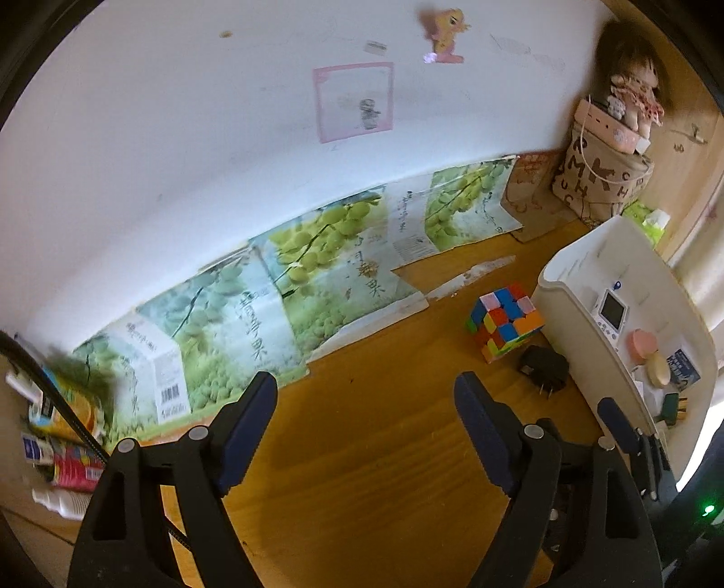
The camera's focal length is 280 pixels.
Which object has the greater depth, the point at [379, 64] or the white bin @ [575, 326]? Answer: The white bin @ [575, 326].
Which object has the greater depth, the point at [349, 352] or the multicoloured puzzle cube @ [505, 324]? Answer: The point at [349, 352].
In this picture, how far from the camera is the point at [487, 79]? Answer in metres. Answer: Around 0.209 metres.
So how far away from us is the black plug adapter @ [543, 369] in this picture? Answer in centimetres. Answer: Around 24.1 centimetres.
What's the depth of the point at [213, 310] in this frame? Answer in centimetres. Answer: Around 29.9 centimetres.
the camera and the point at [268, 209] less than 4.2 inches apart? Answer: No.
